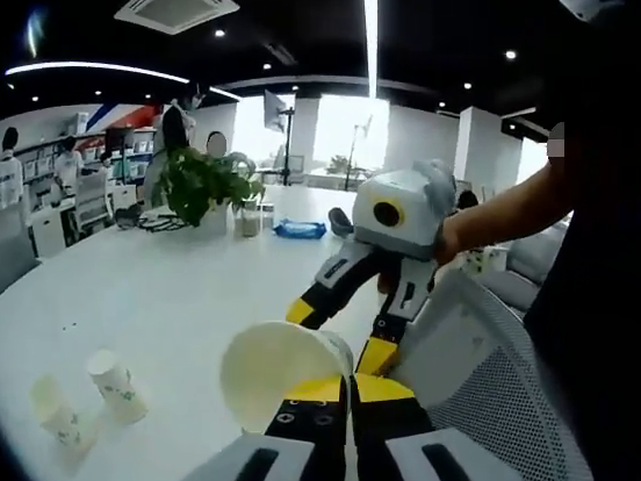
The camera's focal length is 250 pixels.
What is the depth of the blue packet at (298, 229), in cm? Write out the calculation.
Actual size: about 17.4 cm
Edge pixels: (274, 227), (324, 233)
Apparent size = sqrt((324 - 274)^2 + (233 - 227)^2) = 50 px
Distance = focal length * actual size / apparent size = 250 * 17.4 / 50 = 87.0 cm
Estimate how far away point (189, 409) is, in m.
0.218
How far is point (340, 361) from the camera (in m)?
0.104
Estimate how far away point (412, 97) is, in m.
4.649
